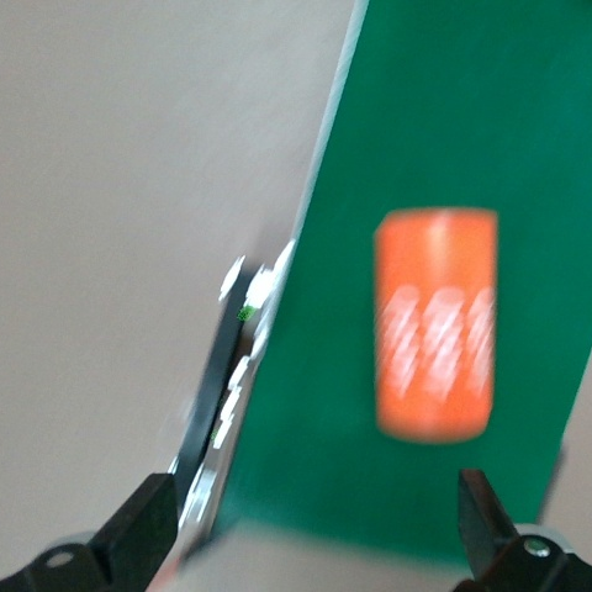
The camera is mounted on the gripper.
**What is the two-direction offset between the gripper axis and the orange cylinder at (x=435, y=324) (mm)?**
Right 45mm, then up 50mm

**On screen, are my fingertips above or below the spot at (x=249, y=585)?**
Above

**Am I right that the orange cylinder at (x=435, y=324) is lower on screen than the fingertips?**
Nope

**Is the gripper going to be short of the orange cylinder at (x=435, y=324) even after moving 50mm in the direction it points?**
Nope

